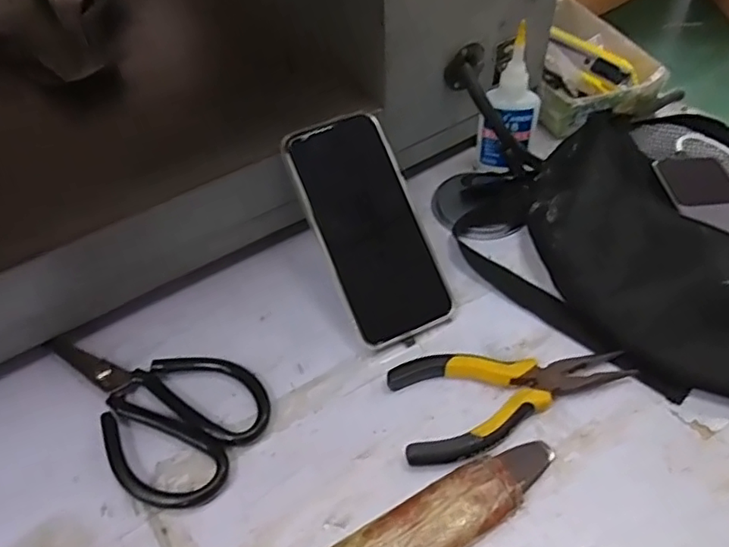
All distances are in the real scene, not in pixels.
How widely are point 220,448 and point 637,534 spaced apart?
24.7 centimetres

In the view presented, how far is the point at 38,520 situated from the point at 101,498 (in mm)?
37

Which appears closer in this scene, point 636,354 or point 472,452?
point 472,452

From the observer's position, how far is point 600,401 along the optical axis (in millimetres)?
388

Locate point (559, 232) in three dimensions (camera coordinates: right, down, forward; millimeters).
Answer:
(140, -29, 431)

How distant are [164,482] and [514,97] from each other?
390 millimetres

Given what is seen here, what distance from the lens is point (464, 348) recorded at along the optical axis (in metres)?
0.421

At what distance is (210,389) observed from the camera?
0.408 meters

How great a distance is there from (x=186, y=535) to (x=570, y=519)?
0.221m

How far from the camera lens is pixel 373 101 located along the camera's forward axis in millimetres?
463

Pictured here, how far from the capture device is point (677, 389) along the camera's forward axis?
38.9 centimetres

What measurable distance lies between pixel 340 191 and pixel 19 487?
0.922 ft

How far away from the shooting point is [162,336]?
0.438m

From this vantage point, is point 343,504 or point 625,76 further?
point 625,76

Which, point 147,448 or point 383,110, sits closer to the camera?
point 147,448

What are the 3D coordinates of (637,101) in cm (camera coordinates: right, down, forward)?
(25.8, -16.2, 56.7)

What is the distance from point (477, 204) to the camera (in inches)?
20.36

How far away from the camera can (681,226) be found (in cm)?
41.1

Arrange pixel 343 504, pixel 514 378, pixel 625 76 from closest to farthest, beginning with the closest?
pixel 343 504, pixel 514 378, pixel 625 76

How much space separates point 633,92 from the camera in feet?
1.832

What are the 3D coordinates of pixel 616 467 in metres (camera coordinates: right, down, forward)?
(0.151, 0.117, 0.360)

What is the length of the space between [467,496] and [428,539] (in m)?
0.033

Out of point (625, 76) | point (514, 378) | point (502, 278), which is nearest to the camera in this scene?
point (514, 378)
